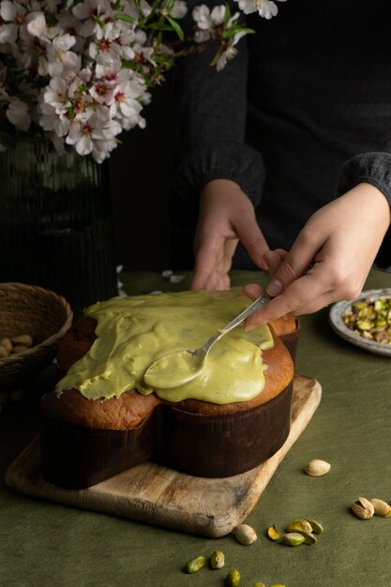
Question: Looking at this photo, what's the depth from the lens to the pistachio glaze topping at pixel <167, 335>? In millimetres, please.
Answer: 1030 millimetres

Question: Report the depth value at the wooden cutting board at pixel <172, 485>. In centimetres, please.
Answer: 98.8 centimetres

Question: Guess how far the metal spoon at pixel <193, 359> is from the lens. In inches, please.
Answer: 39.3 inches

